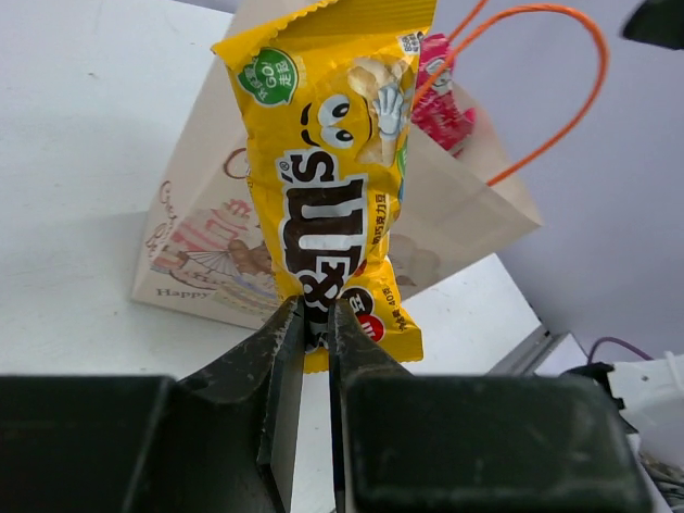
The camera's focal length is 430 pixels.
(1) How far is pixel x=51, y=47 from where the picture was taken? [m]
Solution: Roughly 0.461 m from the viewpoint.
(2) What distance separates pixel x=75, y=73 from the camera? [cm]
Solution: About 46.2 cm from the camera.
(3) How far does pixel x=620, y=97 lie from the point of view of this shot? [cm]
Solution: About 69.1 cm from the camera.
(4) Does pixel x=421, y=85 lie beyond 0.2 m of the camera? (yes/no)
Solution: Yes.
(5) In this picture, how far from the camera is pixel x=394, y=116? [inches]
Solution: Approximately 4.9 in.
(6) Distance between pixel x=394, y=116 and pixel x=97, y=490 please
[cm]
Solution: Around 11.4 cm.
